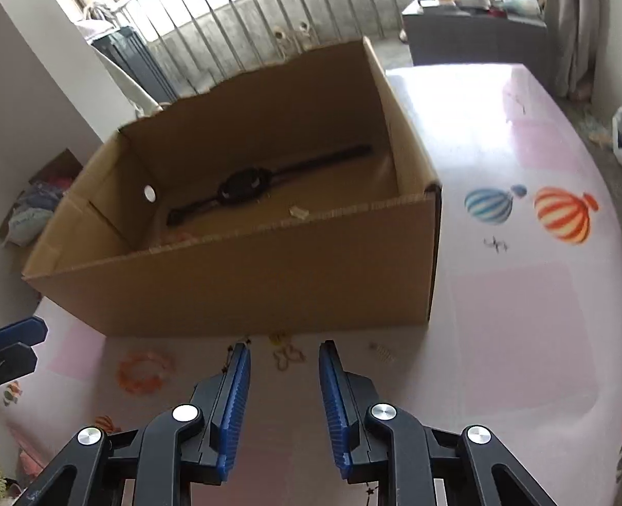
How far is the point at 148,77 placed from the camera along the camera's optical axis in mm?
1187

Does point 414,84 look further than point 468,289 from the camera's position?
Yes

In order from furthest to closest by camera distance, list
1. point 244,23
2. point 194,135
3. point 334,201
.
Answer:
point 244,23
point 194,135
point 334,201

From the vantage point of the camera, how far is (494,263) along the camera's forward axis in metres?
0.18

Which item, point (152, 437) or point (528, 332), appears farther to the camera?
point (528, 332)

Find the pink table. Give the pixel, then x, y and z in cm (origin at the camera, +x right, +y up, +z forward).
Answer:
(533, 329), at (13.2, -4.1, 14.9)

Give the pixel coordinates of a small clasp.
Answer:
[382,352]

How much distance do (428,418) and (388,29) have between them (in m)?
2.11

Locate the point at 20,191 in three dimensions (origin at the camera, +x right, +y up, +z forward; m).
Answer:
(-1.250, 0.304, 0.932)

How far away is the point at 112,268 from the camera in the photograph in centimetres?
13.7

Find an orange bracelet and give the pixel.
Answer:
(145,370)

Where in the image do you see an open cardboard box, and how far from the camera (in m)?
(276, 288), 0.143 m

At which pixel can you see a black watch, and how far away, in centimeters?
(245, 185), 28.4 centimeters

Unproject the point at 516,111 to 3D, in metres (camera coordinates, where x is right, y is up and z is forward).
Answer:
(0.227, 0.158, 0.270)

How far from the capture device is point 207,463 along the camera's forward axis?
0.06m

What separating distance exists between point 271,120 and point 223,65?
1939 mm

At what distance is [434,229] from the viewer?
0.10 m

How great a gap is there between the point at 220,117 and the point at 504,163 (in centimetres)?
26.2

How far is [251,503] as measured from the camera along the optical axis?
0.13 m

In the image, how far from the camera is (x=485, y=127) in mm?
263

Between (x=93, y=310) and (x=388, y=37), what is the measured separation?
2.12 m

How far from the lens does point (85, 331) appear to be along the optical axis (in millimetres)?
251
